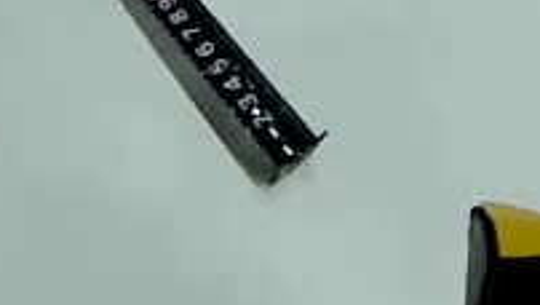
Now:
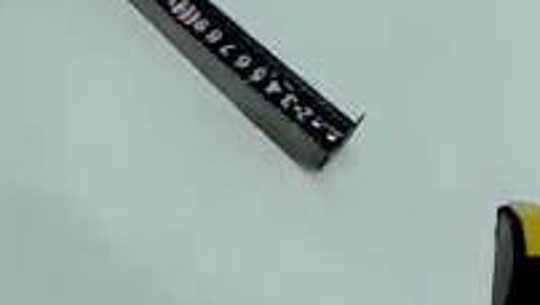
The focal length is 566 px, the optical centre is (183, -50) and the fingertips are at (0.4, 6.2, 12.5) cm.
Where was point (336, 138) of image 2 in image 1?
[294, 152]
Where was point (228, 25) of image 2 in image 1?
[195, 5]
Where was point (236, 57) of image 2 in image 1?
[198, 43]
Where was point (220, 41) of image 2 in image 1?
[184, 23]
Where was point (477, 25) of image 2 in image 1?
[490, 30]
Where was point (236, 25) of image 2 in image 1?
[202, 6]
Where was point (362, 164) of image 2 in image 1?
[321, 180]
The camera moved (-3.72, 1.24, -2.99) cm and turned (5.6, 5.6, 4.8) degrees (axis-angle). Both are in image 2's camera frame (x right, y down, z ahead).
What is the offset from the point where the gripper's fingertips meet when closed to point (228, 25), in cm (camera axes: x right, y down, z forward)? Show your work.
Same point in image 1: (195, 5)
Lens distortion: small
With the camera's turn undone = (195, 5) rotated by (-5.6, -5.6, -4.8) degrees = (146, 63)
Disparity in x = 146 - 228 = -82 px
Pixels from centre = 146 - 183 = -37 px
Depth = (focal length × move right - pixels from centre × move ahead) / disparity = (566 × (-3.72) - (-37) × (-2.99)) / (-82) = (-2105.52 - 110.63) / (-82) = -2216.15 / (-82) = 27.0 cm
Right of the camera = (x - centre x) × depth / focal length = (228 - 183) × 27.0 / 566 = 2.1 cm
Down from the camera = (y - centre y) × depth / focal length = (25 - (-50)) × 27.0 / 566 = 3.6 cm
Offset = (right, down, depth) - fingertips = (2.1, 3.6, 27.0) - (0.4, 6.2, 12.5) = (1.7, -2.6, 14.5) cm
Would the fingertips close on that exact spot? no
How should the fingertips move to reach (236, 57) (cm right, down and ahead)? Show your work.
Same point in image 1: (198, 43)
Lens distortion: small
With the camera's turn undone = (198, 43) rotated by (-5.6, -5.6, -4.8) degrees = (153, 102)
Disparity in x = 153 - 236 = -83 px
Pixels from centre = 153 - 183 = -30 px
Depth = (focal length × move right - pixels from centre × move ahead) / disparity = (566 × (-3.72) - (-30) × (-2.99)) / (-83) = (-2105.52 - 89.7) / (-83) = -2195.22 / (-83) = 26.4 cm
Right of the camera = (x - centre x) × depth / focal length = (236 - 183) × 26.4 / 566 = 2.5 cm
Down from the camera = (y - centre y) × depth / focal length = (57 - (-50)) × 26.4 / 566 = 5.0 cm
Offset = (right, down, depth) - fingertips = (2.5, 5.0, 26.4) - (0.4, 6.2, 12.5) = (2.1, -1.2, 13.9) cm
Would the fingertips close on that exact spot? no
